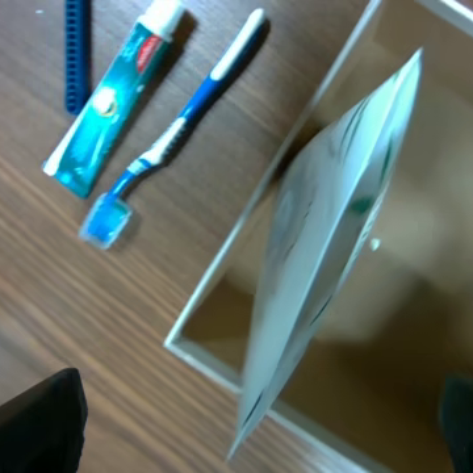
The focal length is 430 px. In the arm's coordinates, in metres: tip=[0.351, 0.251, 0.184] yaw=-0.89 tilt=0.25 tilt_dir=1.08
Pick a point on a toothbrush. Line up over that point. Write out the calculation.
Toothbrush: at (109, 216)
Where the gripper would land: (272, 391)
Gap right in the image ~ -0.132 m
Gap up in the image ~ 0.008 m
Image right, in the arm's axes = (cos(yaw), sin(yaw)) = (cos(-0.89), sin(-0.89)) = (0.629, -0.777)
Image up, in the arm's axes = (-sin(yaw), cos(yaw)) = (0.777, 0.629)
Move = gap right * image right + gap up * image up = -0.132 * (0.629, -0.777) + 0.008 * (0.777, 0.629) = (-0.077, 0.108) m
Target = tip + move = (0.351, 0.251) + (-0.077, 0.108) = (0.274, 0.359) m
Distance to move = sqrt((-0.077)**2 + 0.108**2) = 0.133 m
Lined up already (within 0.02 m)? 0.133 >= 0.02, so no
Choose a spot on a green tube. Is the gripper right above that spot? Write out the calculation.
Green tube: at (74, 163)
Where the gripper would land: (272, 391)
Gap right in the image ~ -0.156 m
Gap up in the image ~ 0.043 m
Image right, in the arm's axes = (cos(yaw), sin(yaw)) = (cos(-0.89), sin(-0.89)) = (0.629, -0.777)
Image up, in the arm's axes = (-sin(yaw), cos(yaw)) = (0.777, 0.629)
Move = gap right * image right + gap up * image up = -0.156 * (0.629, -0.777) + 0.043 * (0.777, 0.629) = (-0.065, 0.148) m
Target = tip + move = (0.351, 0.251) + (-0.065, 0.148) = (0.286, 0.399) m
Distance to move = sqrt((-0.065)**2 + 0.148**2) = 0.162 m
Lined up (within 0.02 m)? 0.162 >= 0.02, so no
